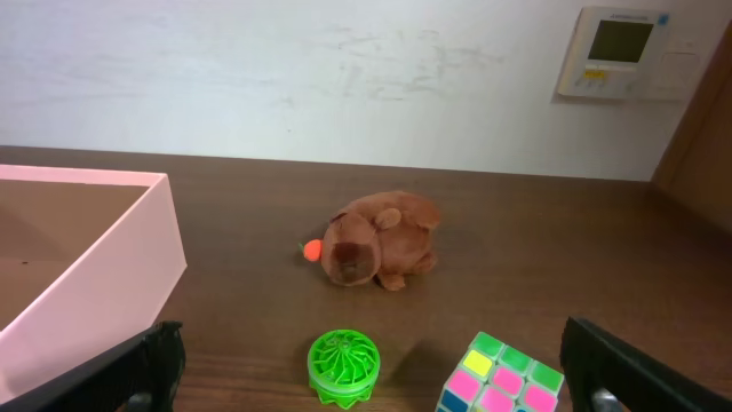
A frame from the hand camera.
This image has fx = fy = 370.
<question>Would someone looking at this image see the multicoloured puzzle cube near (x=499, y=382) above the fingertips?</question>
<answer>no</answer>
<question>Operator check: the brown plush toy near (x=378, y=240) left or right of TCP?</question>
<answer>right</answer>
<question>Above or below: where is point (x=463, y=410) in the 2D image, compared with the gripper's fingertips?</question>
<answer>below</answer>
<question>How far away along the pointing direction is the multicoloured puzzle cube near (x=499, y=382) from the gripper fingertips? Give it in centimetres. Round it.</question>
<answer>8</answer>
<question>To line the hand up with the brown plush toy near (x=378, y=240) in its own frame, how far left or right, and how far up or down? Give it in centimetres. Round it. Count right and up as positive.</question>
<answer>(1, -10)</answer>
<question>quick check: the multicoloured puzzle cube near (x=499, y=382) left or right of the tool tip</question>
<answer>right</answer>
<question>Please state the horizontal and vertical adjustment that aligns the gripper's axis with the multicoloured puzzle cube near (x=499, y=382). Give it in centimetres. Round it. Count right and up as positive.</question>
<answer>(8, -12)</answer>
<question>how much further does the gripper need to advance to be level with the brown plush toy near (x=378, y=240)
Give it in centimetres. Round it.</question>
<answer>22</answer>
